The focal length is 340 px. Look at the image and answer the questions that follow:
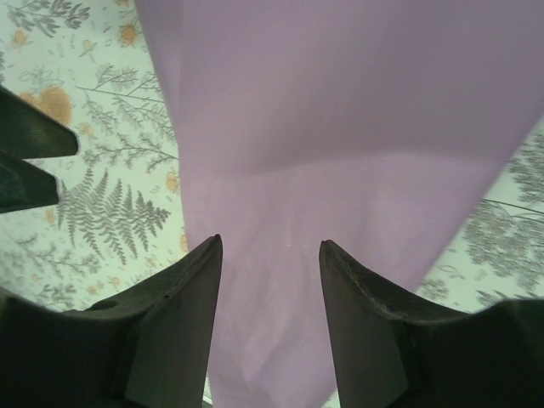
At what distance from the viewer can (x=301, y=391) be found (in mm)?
256

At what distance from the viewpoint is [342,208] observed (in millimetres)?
242

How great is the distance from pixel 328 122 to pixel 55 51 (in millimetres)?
279

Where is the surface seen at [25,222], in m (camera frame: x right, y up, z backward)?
(-0.296, -0.023, -0.396)

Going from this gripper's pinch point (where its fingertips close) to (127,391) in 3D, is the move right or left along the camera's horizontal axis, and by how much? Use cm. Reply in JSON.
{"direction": "left", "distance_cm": 2.5}

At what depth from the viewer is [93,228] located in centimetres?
35.6

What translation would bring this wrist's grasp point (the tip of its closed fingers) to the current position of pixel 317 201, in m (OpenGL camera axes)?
(0.034, 0.020, -0.094)

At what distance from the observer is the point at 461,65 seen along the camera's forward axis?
206 millimetres

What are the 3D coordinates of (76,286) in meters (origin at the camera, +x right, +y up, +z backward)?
(-0.231, -0.098, -0.389)

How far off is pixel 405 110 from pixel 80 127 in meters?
0.30

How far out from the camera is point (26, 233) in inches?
15.73

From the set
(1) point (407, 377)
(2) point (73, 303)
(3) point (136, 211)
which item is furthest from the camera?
(2) point (73, 303)

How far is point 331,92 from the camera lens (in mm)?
229

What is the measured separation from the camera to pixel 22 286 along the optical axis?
16.85 inches

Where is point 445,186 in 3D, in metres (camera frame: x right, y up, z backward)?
(0.117, 0.011, -0.225)

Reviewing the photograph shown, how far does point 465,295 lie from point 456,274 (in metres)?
0.02

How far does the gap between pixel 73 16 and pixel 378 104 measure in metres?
0.28

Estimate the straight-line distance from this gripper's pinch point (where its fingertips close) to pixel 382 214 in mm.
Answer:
122

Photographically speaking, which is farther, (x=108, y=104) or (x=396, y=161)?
(x=108, y=104)

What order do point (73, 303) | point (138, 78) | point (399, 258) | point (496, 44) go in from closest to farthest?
point (496, 44) < point (399, 258) < point (138, 78) < point (73, 303)

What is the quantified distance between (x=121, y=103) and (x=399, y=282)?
0.28 m

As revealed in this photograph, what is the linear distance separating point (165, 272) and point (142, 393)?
39 mm

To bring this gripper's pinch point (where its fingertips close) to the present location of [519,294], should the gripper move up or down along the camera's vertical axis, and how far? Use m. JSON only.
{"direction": "down", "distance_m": 0.043}

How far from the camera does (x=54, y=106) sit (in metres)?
0.34

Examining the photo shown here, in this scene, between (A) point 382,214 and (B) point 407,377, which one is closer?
(B) point 407,377

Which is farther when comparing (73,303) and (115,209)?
(73,303)

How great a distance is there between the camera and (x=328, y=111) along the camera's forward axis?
0.760 ft
